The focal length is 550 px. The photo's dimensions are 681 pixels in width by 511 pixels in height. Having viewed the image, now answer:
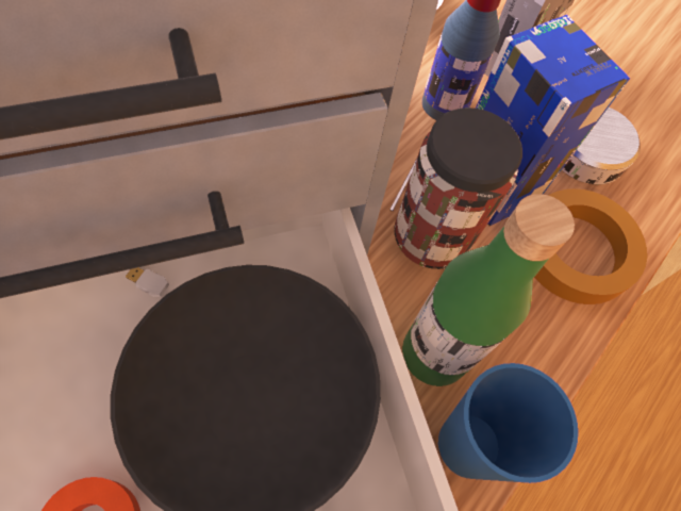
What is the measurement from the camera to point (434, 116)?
0.60 meters

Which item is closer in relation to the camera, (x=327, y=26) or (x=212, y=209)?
(x=327, y=26)

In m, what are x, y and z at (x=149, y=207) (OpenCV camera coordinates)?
(-0.110, -0.028, 0.317)

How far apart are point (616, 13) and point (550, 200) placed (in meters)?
0.56

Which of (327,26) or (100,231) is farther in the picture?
(100,231)

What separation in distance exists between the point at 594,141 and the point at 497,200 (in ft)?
0.70

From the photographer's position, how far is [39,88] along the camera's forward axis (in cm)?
22.3

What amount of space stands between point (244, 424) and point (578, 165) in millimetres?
408

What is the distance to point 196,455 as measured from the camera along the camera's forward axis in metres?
0.41

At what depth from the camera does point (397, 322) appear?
1.617ft

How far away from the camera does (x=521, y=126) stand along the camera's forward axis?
0.44 meters

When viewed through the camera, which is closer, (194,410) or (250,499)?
(250,499)

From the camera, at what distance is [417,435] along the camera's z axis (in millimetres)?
359

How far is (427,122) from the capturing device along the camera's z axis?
0.60 metres

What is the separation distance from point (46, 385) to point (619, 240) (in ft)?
1.71

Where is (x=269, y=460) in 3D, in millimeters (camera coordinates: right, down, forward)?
(-53, 153, 412)

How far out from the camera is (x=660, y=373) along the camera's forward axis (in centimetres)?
89.2
